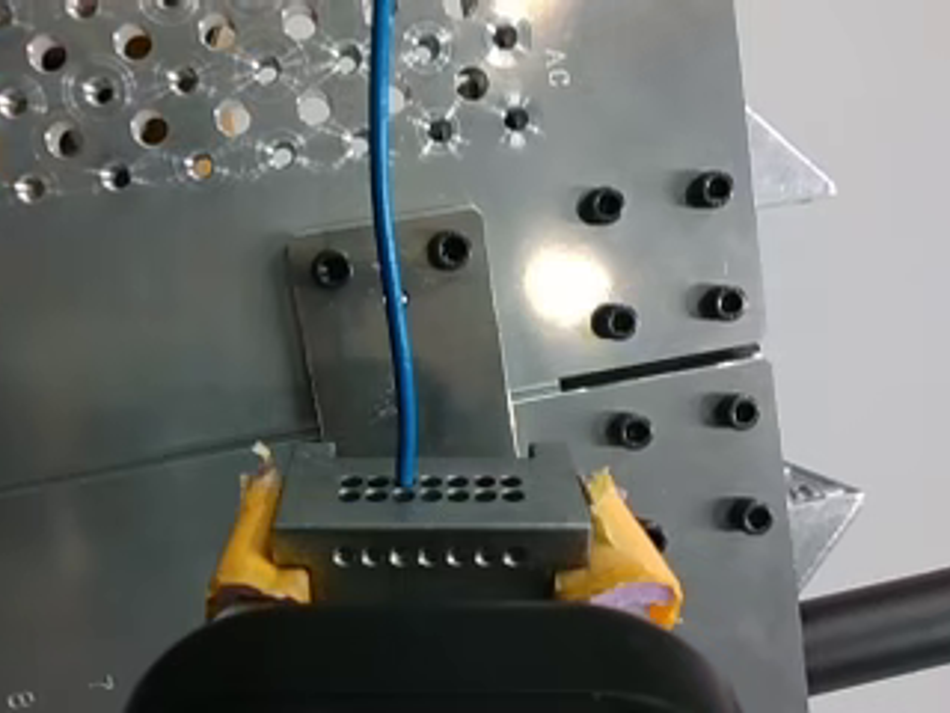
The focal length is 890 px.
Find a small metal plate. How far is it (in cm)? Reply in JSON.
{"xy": [470, 536], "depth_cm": 11.9}
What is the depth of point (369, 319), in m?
0.225
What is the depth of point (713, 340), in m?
0.243
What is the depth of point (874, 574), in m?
0.306
